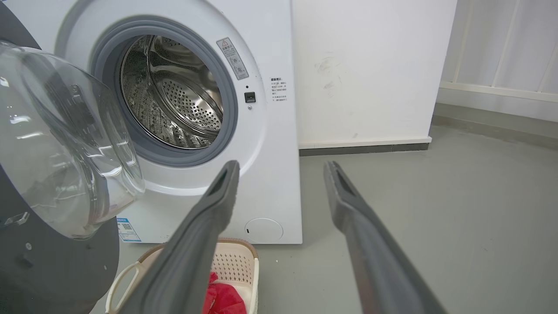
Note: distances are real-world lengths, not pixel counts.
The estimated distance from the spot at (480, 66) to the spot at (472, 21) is 24.7 centimetres.
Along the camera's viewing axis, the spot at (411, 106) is 100.9 centimetres out.
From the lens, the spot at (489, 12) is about 104.8 centimetres away.
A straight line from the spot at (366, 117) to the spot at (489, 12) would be 87.7 centimetres long.
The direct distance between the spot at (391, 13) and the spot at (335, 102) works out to 40.8 centimetres.
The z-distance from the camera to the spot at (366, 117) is 105.0 centimetres.
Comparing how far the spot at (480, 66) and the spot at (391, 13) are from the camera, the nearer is the spot at (391, 13).
